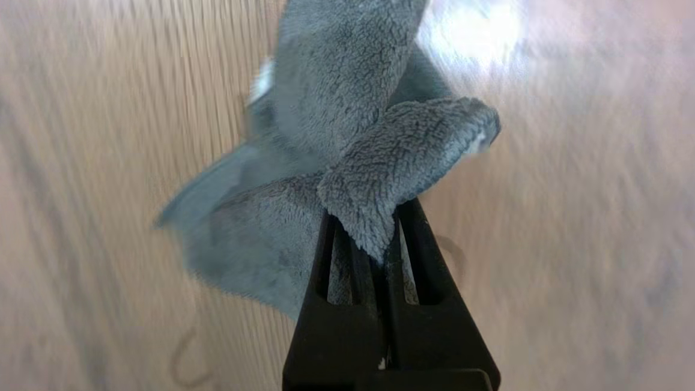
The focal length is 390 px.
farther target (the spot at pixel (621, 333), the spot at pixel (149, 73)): the spot at pixel (621, 333)
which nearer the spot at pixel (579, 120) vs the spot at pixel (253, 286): the spot at pixel (579, 120)
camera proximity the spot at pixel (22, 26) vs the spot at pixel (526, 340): the spot at pixel (22, 26)
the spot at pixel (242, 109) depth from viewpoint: 197 mm
